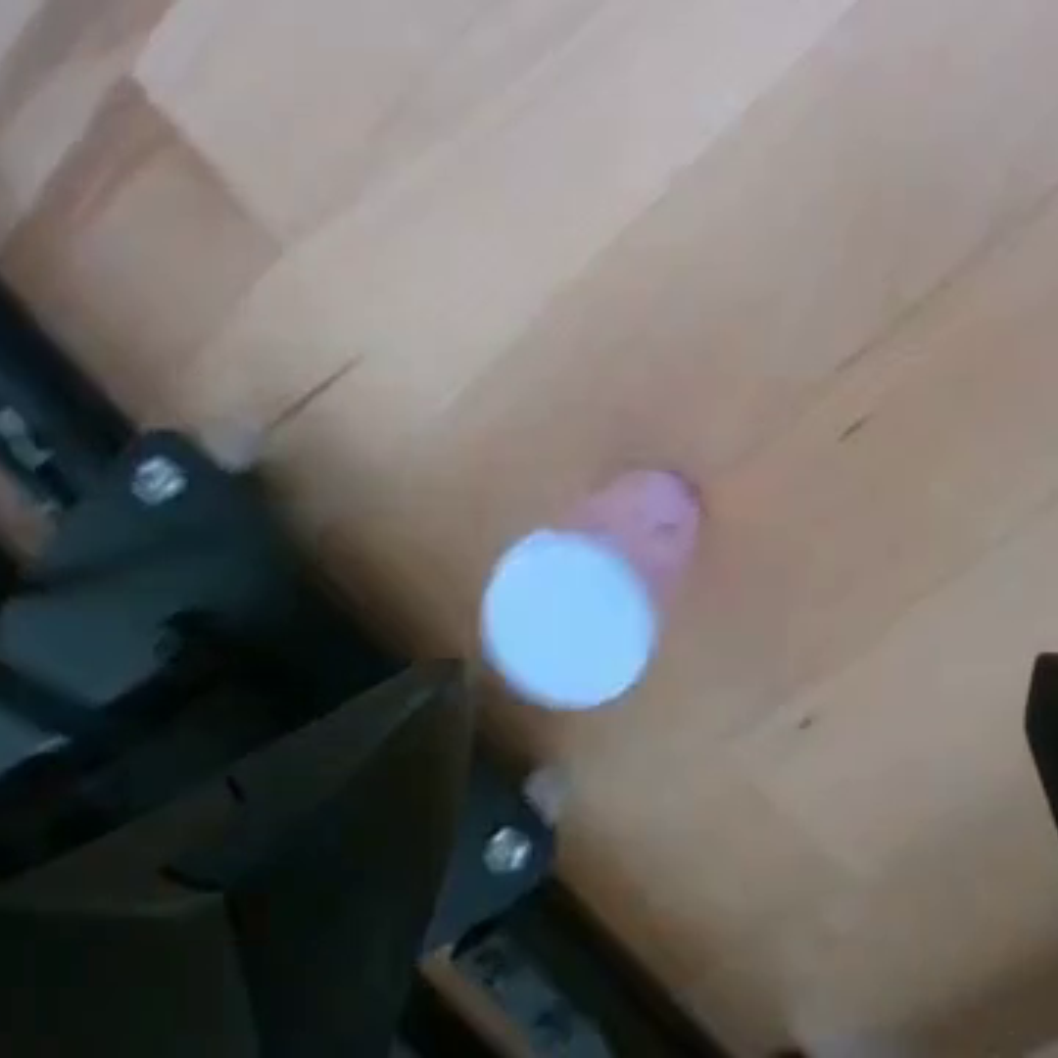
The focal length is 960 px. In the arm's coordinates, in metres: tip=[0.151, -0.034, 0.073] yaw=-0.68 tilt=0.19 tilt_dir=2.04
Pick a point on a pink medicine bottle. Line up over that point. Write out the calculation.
Pink medicine bottle: pixel (574, 612)
Where the gripper would land: (782, 512)
Error right in the image ≈ -0.028 m
Error up in the image ≈ -0.001 m
Image right, in the arm's axes = (cos(yaw), sin(yaw)) = (cos(-0.68), sin(-0.68)) = (0.778, -0.629)
Image up, in the arm's axes = (-sin(yaw), cos(yaw)) = (0.629, 0.778)
Move = error right * image right + error up * image up = -0.028 * (0.778, -0.629) + (-0.001) * (0.629, 0.778) = (-0.022, 0.017) m
Goal = tip + move = (0.151, -0.034) + (-0.022, 0.017) = (0.129, -0.017) m
Length of the move = sqrt((-0.022)^2 + 0.017^2) = 0.028 m
Lined up to begin with (within 0.02 m)? 0.028 >= 0.02, so no
